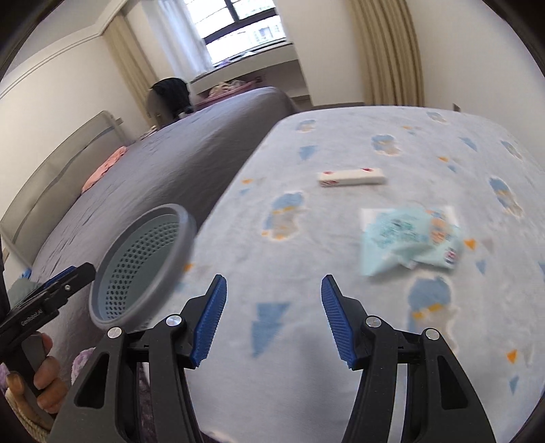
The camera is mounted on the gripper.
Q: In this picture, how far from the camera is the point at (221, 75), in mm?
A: Estimated at 1879 mm.
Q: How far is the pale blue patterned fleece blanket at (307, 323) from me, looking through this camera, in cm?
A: Maybe 16.9 cm.
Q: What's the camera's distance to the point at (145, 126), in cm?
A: Somewhere near 224.6 cm.
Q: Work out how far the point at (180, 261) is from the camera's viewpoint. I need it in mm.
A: Close to 256 mm.
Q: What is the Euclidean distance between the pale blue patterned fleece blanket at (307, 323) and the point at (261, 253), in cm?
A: I get 10.0 cm.
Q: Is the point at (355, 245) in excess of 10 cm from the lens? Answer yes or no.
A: Yes.
